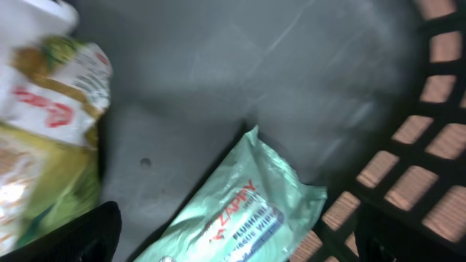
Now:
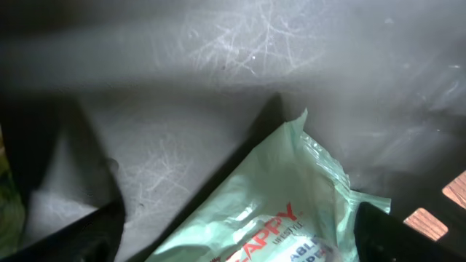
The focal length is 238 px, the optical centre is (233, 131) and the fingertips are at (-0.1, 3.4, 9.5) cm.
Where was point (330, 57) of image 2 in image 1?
[273, 97]
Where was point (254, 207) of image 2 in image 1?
[230, 183]
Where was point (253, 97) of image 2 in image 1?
[229, 122]
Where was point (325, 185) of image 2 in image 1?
[276, 172]
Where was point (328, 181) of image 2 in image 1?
[278, 170]
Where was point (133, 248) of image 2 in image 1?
[157, 223]
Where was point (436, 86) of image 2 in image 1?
[346, 112]
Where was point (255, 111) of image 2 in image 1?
[232, 132]
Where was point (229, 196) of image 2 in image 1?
[216, 179]
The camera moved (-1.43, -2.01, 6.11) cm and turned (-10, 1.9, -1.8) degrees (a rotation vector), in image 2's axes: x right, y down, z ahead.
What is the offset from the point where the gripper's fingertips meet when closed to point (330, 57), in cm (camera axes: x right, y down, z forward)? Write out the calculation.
In image 1: (273, 97)
Lens distortion: small
Without the rotation = (273, 97) rotated by (10, -1.9, 1.8) degrees = (268, 55)
Shift in x = 268 - 330 = -62 px
Pixels from centre = 268 - 233 = 35 px
Depth = (focal length × move right - pixels from centre × move ahead) / shift = (238 × (-1.43) - 35 × 6.11) / (-62) = (-340.34 - 213.85) / (-62) = -554.19 / (-62) = 8.9 cm
Right of the camera = (x - centre x) × depth / focal length = (330 - 233) × 8.9 / 238 = 3.6 cm
Down from the camera = (y - centre y) × depth / focal length = (57 - 131) × 8.9 / 238 = -2.8 cm
From the fingertips = (right, down, depth) - fingertips = (3.6, -2.8, 8.9) - (-0.1, 3.4, 9.5) = (3.7, -6.2, -0.6) cm
Would closing now pinch that exact spot? no
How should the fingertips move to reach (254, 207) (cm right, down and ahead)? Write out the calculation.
In image 1: (230, 183)
Lens distortion: small
Without the rotation = (230, 183) rotated by (10, -1.9, 1.8) degrees = (221, 140)
Shift in y = 140 - 207 = -67 px
Pixels from centre = 140 - 131 = 9 px
Depth = (focal length × move down - pixels from centre × move ahead) / shift = (238 × (-2.01) - 9 × 6.11) / (-67) = (-478.38 - 54.99) / (-67) = -533.37 / (-67) = 8.0 cm
Right of the camera = (x - centre x) × depth / focal length = (254 - 233) × 8.0 / 238 = 0.7 cm
Down from the camera = (y - centre y) × depth / focal length = (207 - 131) × 8.0 / 238 = 2.6 cm
From the fingertips = (right, down, depth) - fingertips = (0.7, 2.6, 8.0) - (-0.1, 3.4, 9.5) = (0.8, -0.8, -1.5) cm
Would closing now pinch that exact spot? maybe
